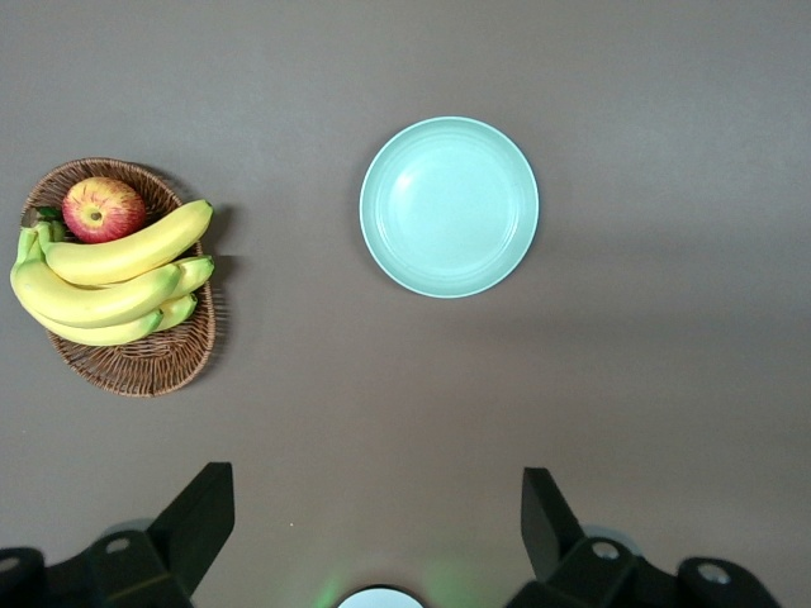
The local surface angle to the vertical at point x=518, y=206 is 64°.
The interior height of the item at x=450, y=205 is 17 mm.
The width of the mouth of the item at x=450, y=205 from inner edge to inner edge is 186 mm.
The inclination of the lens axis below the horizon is 76°.
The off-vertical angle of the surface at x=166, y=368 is 61°.
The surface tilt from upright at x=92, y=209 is 79°.
